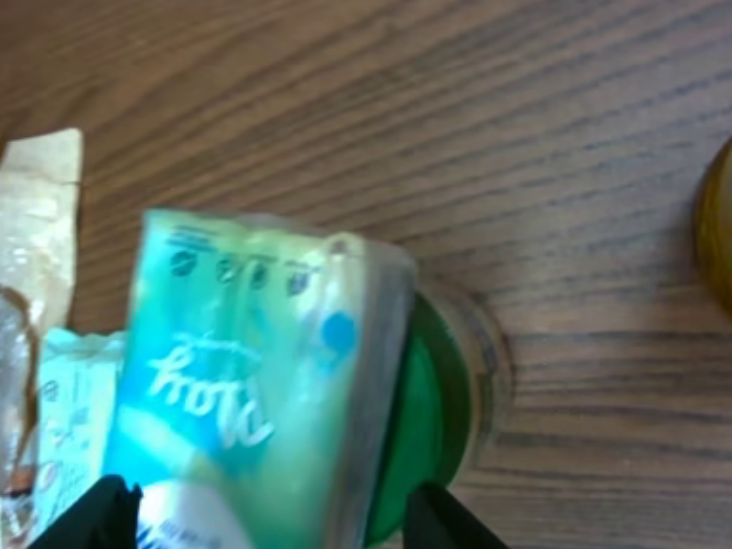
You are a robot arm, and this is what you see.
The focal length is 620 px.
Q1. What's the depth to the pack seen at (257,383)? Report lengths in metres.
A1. around 0.106 metres

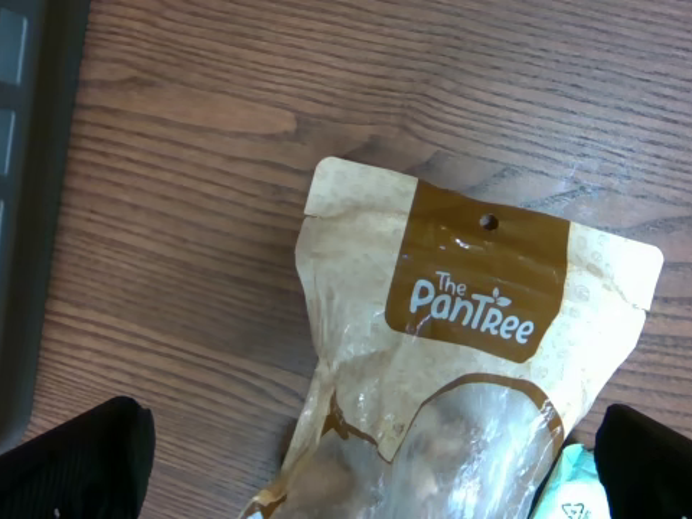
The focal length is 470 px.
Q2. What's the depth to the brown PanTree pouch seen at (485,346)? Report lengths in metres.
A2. around 0.184 metres

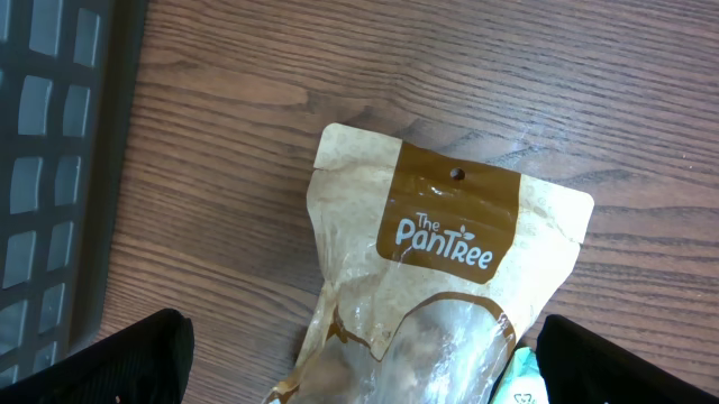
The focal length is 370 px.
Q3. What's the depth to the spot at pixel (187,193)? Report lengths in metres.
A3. around 0.236 metres

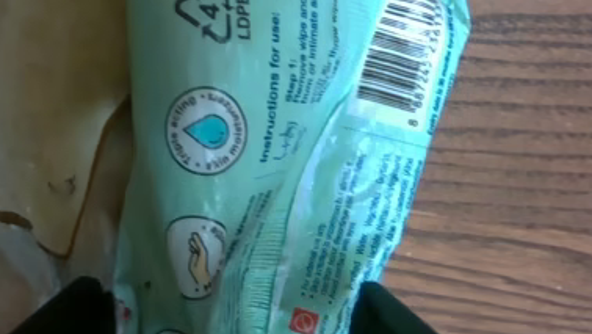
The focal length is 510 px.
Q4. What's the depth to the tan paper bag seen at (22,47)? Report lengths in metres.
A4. around 0.111 metres

